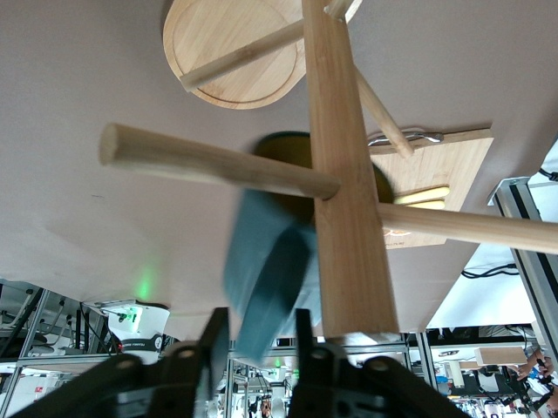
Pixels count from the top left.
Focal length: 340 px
the cup near <266, 277> offset above or below gripper aim (wrist camera) ... Up by 3.4 cm.
move to the tall post near <343, 174> in tool frame ... Right by 3.3 cm, up by 8.0 cm, back by 3.3 cm.
the cup near <266, 277> offset from gripper (L/R) ... Right by 0.3 cm.
depth to the cup near <266, 277> ... 15.1 cm.
